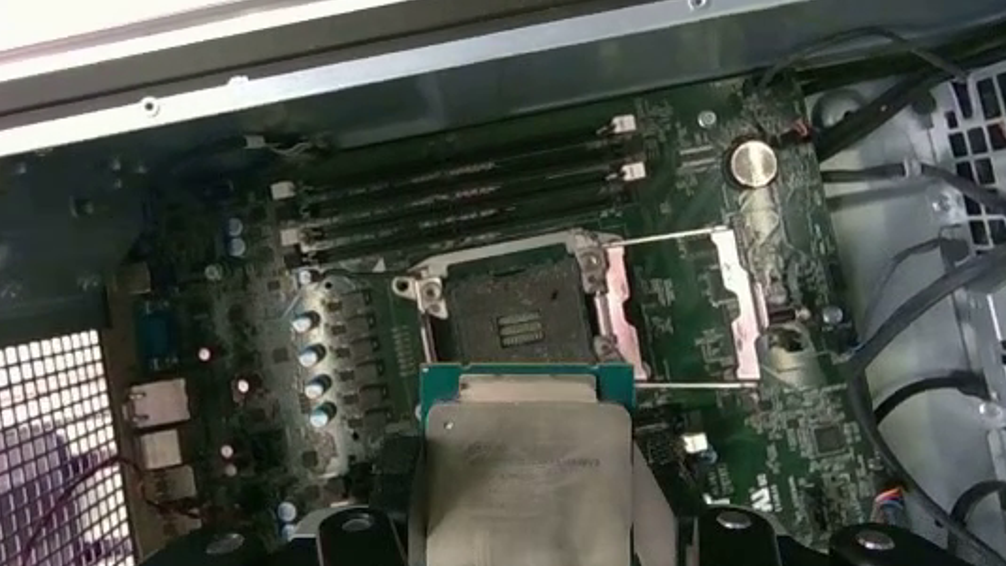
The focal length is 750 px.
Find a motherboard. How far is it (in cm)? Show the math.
Position in the image: (645, 230)
Opposite edges: (174, 383), (846, 305)
Size in the image = √((846 − 174)² + (383 − 305)²) = 677 px
Physical size ≈ 28.4 cm
Distance from the camera = focal length × physical size / size in the image = 750 × 28.4 / 677 = 31.5 cm
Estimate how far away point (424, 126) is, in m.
0.33
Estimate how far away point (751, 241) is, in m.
0.33
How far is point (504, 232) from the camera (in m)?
0.33
